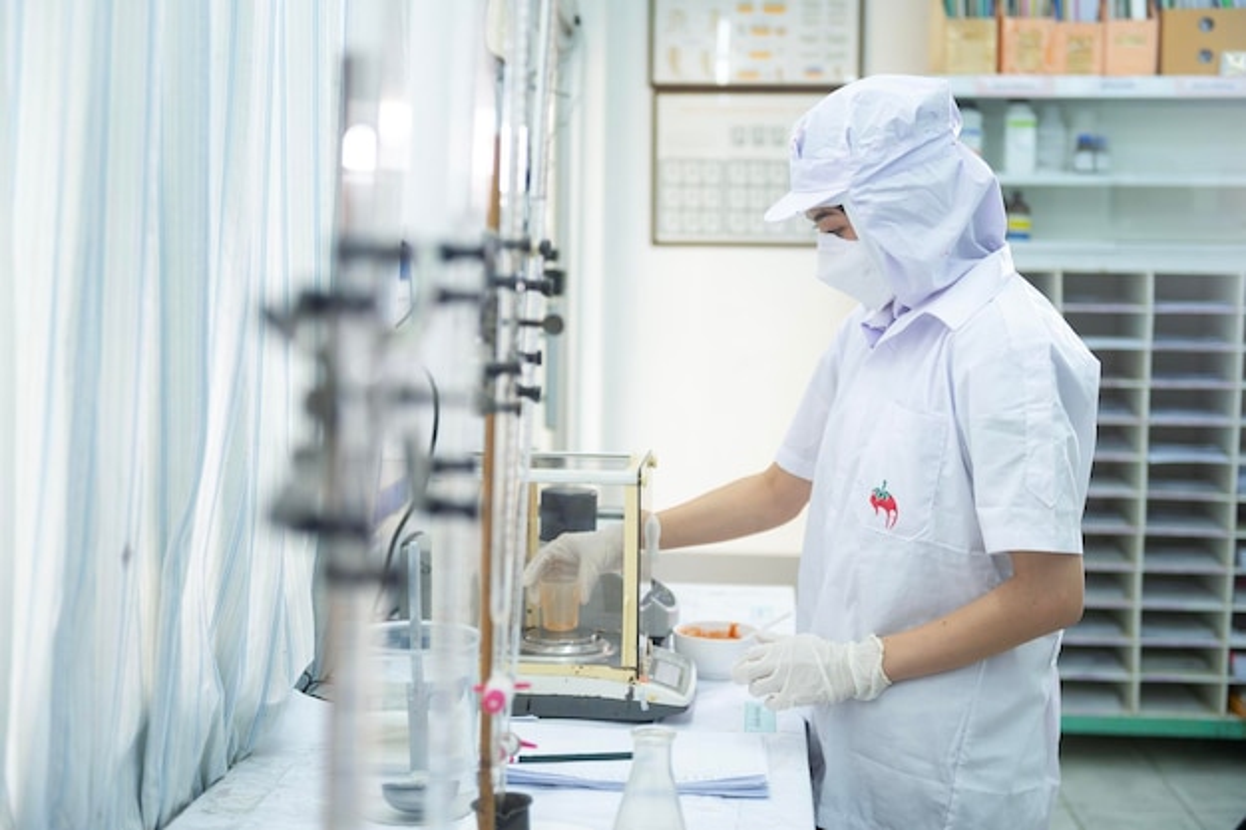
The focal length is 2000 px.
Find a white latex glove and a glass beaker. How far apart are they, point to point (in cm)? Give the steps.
White latex glove: pixel (811, 671), depth ~ 258.4 cm
Glass beaker: pixel (420, 723), depth ~ 217.3 cm
Offset in the image plane ~ 46.3 cm
Depth offset = 258.4 - 217.3 = 41.1 cm
Distance = sqrt(offset in the image plane**2 + depth offset**2) = sqrt(46.3**2 + 41.1**2) = 61.9 cm
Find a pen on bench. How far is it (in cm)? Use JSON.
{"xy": [572, 757], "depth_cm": 249.5}
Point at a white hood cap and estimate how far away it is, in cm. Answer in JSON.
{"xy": [898, 180], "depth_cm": 260.3}
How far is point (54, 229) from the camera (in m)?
2.031
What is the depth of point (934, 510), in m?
2.596
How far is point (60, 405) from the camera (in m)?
2.045
